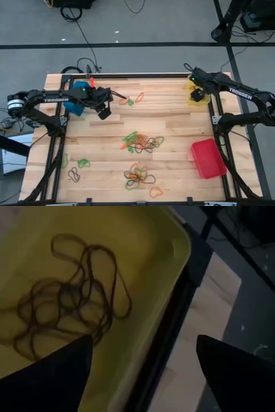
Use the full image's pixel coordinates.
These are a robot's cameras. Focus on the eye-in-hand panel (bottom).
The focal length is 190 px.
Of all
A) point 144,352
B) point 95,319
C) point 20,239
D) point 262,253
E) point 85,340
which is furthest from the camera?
point 262,253

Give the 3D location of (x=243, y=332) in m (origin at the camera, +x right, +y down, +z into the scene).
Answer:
(0.968, 0.214, 1.743)

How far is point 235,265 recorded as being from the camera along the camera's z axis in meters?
1.665

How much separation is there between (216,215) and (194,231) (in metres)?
1.524

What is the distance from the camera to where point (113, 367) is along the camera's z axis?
7.26 inches

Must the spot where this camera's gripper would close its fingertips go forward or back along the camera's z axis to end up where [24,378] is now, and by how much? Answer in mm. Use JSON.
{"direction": "back", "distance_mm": 54}

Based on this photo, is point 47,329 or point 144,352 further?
point 144,352

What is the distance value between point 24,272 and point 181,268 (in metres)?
0.148

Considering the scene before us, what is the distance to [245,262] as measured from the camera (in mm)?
1725

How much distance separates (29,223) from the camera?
16.7cm

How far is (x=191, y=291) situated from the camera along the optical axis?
0.251 m

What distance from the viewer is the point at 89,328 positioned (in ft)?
0.656

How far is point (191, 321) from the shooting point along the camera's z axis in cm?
28.1

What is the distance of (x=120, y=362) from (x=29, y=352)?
0.285 feet

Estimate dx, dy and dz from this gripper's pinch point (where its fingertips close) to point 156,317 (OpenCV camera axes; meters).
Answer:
(0.012, -0.011, 0.074)

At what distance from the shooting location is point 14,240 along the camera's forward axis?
161mm

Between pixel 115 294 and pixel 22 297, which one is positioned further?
pixel 115 294

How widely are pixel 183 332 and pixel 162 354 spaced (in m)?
0.053

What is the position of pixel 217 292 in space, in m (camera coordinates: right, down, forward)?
(0.130, -0.027, 0.310)

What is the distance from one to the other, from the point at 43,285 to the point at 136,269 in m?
0.104

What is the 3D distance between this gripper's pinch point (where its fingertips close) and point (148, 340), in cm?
13.5

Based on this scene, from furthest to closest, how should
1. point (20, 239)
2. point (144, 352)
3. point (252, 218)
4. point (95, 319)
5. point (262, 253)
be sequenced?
point (262, 253) → point (252, 218) → point (144, 352) → point (95, 319) → point (20, 239)

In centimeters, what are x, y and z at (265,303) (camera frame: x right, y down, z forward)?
(128.5, -5.4, 191.6)

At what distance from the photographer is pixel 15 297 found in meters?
0.164

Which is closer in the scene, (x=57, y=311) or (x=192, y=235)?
(x=57, y=311)

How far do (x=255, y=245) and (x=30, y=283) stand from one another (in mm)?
2094

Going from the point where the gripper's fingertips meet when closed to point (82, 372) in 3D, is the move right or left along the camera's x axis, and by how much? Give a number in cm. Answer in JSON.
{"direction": "left", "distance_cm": 3.2}
